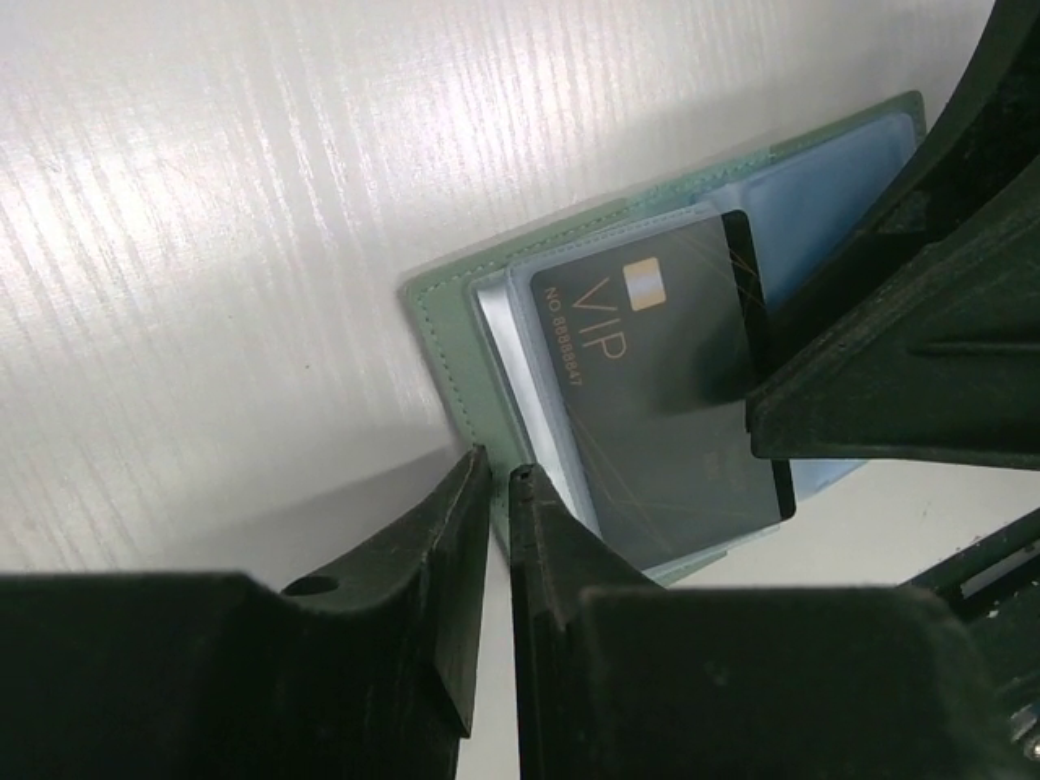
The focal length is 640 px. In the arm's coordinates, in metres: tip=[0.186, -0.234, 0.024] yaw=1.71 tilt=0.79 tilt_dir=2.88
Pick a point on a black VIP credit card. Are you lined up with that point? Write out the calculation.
Black VIP credit card: at (667, 382)
Going straight down, the gripper lands at: (486, 469)
Gap right in the picture ~ 0.044 m
Gap up in the picture ~ 0.021 m
Picture right, in the arm's axes = (cos(yaw), sin(yaw)) = (cos(1.71), sin(1.71)) = (-0.139, 0.990)
Picture up, in the arm's axes = (-sin(yaw), cos(yaw)) = (-0.990, -0.139)
Move = gap right * picture right + gap up * picture up = 0.044 * (-0.139, 0.990) + 0.021 * (-0.990, -0.139) = (-0.027, 0.041) m
Target = tip + move = (0.186, -0.234) + (-0.027, 0.041) = (0.159, -0.193) m
Length of the move = sqrt((-0.027)**2 + 0.041**2) = 0.049 m
Lined up (within 0.02 m)? 0.049 >= 0.02, so no
